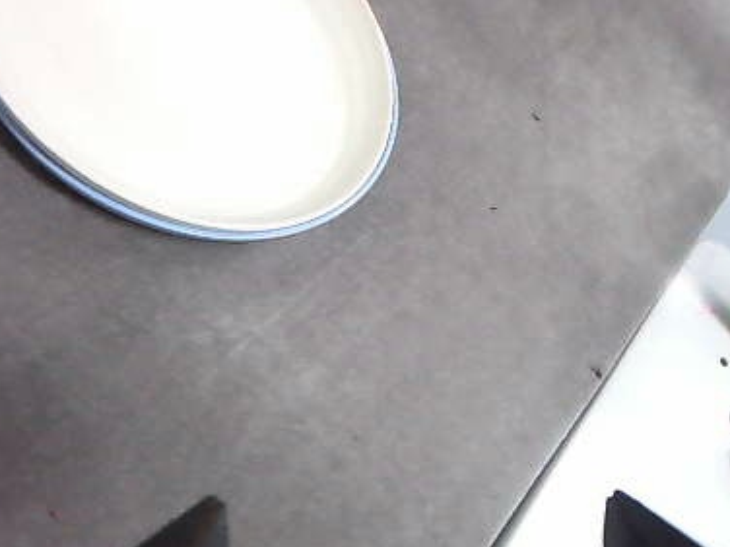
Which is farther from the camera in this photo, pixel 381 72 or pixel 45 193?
pixel 381 72

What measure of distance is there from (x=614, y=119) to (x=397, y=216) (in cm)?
19.2

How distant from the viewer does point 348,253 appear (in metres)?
0.435

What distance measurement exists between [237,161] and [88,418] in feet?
0.460

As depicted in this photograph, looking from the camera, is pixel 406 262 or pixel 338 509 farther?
pixel 406 262

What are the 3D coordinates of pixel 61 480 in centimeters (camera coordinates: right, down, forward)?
(-11.3, 7.8, 33.6)

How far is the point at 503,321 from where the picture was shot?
0.459 m

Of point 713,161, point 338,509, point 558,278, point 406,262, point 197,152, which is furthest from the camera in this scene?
point 713,161

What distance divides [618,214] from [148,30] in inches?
11.23

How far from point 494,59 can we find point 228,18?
0.169 m

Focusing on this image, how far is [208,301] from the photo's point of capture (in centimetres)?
39.2

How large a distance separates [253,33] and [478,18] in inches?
6.21

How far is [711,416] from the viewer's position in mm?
492

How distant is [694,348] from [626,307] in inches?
1.96

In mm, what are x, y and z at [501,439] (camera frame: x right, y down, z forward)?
(67, 82, 428)

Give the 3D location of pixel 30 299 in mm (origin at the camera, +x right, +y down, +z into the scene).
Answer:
(-132, 11, 359)

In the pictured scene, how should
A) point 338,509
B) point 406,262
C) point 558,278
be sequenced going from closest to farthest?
point 338,509
point 406,262
point 558,278

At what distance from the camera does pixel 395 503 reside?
15.35 inches

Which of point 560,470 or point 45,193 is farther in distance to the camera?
point 560,470

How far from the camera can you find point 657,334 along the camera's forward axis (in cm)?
49.9

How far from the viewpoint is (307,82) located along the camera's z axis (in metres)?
0.462

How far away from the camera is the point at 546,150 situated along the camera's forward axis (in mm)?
525

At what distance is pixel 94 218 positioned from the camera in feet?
1.262
